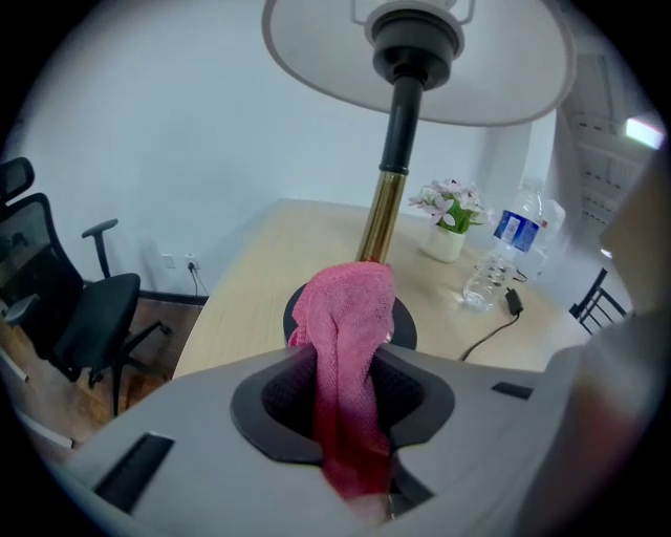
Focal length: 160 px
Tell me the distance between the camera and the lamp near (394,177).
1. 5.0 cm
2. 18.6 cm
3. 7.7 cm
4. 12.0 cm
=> 3
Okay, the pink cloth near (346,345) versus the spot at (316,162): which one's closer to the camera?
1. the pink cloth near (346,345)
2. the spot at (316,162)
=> 1
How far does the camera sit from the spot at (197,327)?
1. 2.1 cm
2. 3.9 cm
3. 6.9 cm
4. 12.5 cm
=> 4
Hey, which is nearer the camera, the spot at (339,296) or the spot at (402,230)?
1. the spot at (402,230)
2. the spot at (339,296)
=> 2
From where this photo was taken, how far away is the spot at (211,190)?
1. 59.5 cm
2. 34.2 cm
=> 1
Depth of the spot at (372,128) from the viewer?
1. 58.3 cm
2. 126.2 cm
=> 1
